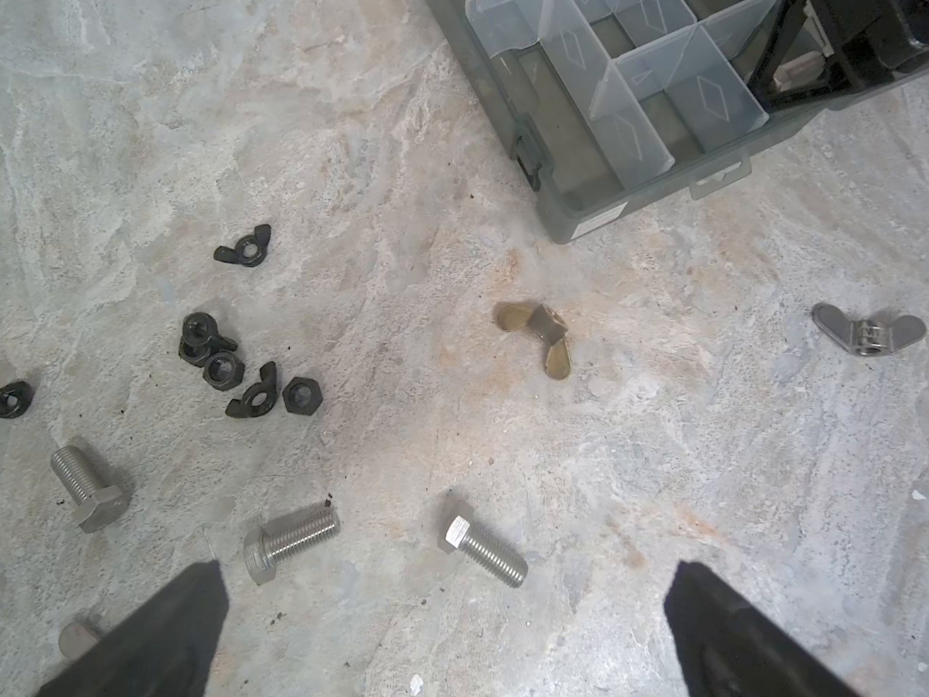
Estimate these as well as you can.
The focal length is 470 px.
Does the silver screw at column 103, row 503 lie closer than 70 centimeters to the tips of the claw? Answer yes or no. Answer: yes
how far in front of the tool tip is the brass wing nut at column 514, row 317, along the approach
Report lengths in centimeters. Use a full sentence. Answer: Along the gripper's pointing direction, the brass wing nut at column 514, row 317 lies ahead of the fingertips by 20 centimeters.
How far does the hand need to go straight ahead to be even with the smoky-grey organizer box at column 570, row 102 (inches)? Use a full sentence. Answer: In the gripper's forward direction, the gap from the tips to the smoky-grey organizer box at column 570, row 102 measures 12 inches.
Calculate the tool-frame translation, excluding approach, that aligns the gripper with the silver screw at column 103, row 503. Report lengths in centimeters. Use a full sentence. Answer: Move the gripper 19 centimeters to the left and 12 centimeters down.
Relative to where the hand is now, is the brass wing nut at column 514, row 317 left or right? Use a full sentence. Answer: Relative to my fingers, the brass wing nut at column 514, row 317 is on my right.
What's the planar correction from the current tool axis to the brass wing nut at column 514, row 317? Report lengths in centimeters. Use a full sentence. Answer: It's 4 centimeters to the right and 5 centimeters down in the gripper's frame.
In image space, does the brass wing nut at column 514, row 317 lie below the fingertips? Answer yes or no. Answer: No.
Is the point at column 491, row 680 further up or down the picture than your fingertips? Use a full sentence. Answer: In the picture, the point at column 491, row 680 appears further down.
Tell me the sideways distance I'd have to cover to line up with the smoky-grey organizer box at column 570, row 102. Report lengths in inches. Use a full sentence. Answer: The off-center distance of the smoky-grey organizer box at column 570, row 102 from the gripper centerline is 4 inches to the right.
